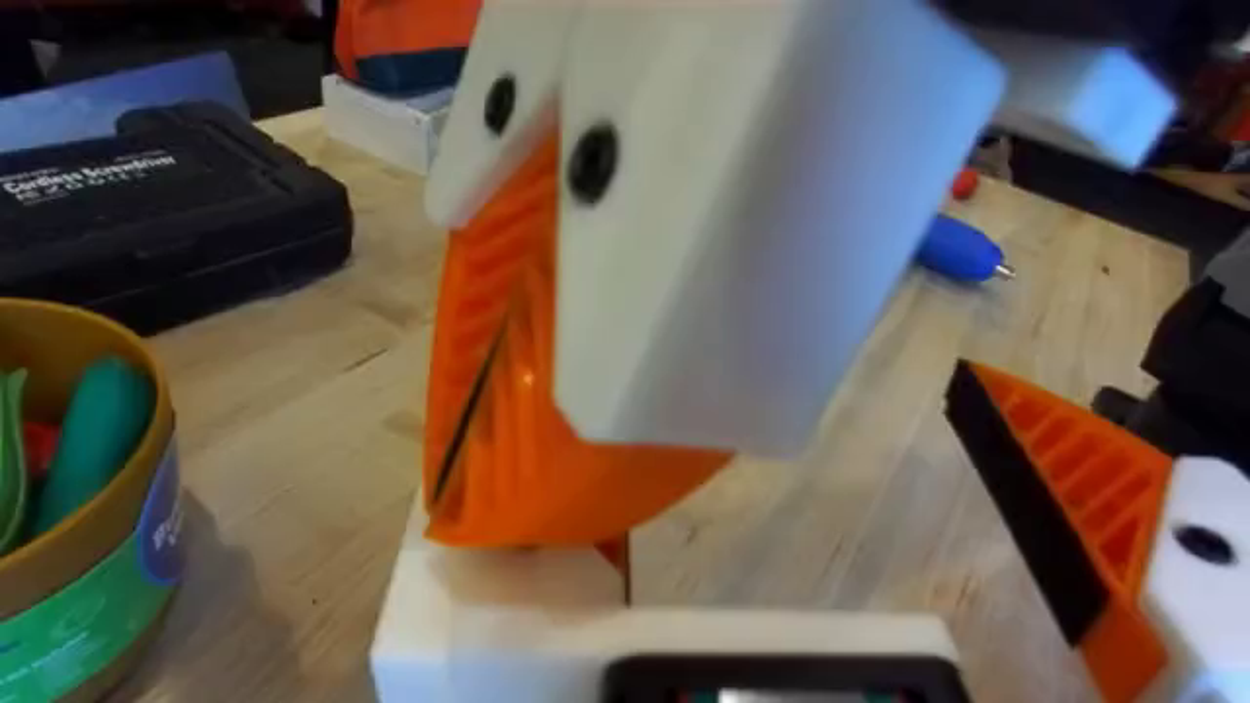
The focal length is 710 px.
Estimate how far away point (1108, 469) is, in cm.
10.1
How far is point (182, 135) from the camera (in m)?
0.457
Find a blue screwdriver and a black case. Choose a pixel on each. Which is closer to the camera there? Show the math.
Blue screwdriver: at (961, 254), depth ~ 59.9 cm
Black case: at (170, 221), depth ~ 38.2 cm
Comparison: 38.2 < 59.9
Answer: black case
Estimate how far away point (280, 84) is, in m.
2.641
